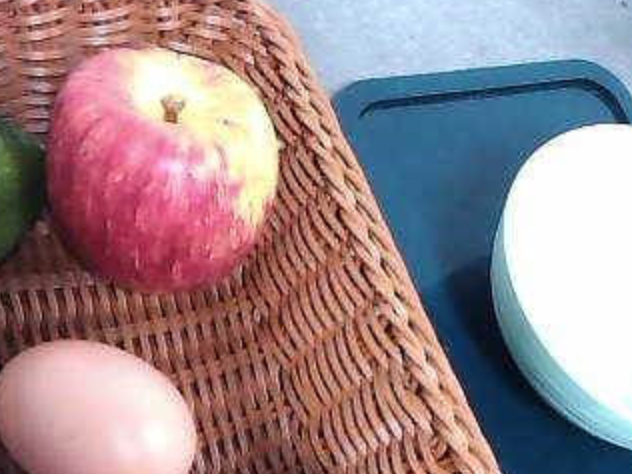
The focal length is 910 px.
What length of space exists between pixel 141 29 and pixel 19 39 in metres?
0.04

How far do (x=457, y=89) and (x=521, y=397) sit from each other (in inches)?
6.05

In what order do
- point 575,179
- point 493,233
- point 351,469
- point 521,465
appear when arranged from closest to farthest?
point 351,469 → point 521,465 → point 575,179 → point 493,233

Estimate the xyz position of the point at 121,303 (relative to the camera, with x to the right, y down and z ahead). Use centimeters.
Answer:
(-6.7, 2.3, 32.5)

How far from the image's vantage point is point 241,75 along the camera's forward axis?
13.48 inches

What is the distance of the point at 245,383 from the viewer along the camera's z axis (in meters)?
0.32

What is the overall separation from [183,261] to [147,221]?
0.02 meters

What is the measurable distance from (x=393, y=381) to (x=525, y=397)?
0.09m

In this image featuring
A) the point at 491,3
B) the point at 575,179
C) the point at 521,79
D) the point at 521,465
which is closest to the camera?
the point at 521,465

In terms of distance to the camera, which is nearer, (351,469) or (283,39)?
(351,469)

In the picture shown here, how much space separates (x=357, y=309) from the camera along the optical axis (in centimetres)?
29.9

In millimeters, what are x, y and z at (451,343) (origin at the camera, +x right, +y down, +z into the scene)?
(54, 42, 360)

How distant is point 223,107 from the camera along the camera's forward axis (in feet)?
0.96

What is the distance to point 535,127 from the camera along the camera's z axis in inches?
17.13

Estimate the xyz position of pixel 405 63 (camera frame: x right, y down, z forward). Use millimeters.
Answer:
(42, -82, 438)

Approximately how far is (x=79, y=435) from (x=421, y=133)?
21.8cm

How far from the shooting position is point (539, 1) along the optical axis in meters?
0.49

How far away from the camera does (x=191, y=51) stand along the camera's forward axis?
1.137 ft

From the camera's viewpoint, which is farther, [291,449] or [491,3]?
[491,3]

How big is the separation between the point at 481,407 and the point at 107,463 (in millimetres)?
152

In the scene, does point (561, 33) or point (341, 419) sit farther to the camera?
point (561, 33)

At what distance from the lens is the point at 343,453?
0.30 metres

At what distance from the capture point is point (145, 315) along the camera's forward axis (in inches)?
12.85
